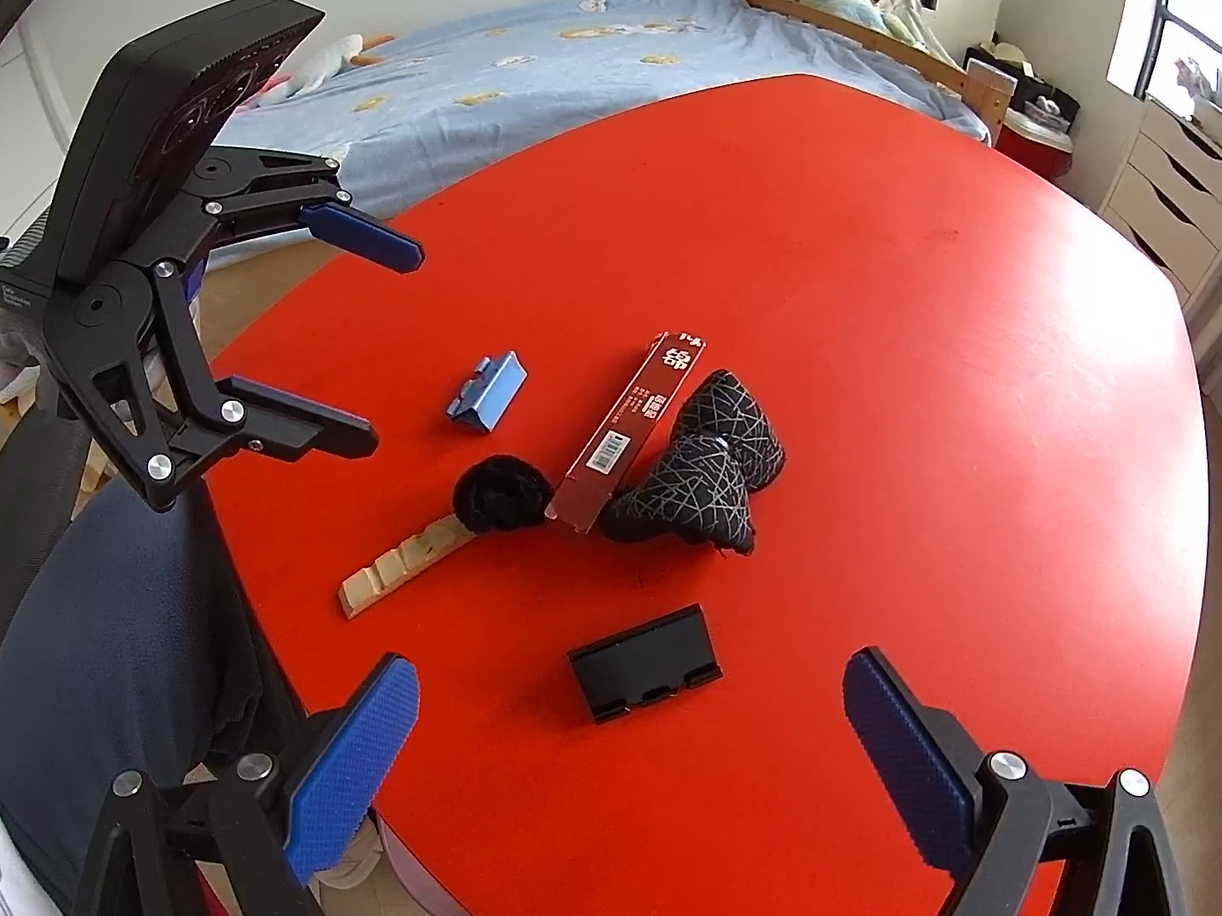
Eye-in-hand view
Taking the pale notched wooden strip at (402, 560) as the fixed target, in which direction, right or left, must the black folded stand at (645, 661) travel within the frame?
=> Left
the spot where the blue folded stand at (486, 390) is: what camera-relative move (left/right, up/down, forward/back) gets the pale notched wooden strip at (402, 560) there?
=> Right by 24 mm, up by 63 mm and forward by 22 mm
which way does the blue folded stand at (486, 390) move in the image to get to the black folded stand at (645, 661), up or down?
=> Down
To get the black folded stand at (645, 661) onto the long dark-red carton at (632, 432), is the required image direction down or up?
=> Up
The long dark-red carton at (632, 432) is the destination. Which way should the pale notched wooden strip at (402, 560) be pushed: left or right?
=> Right
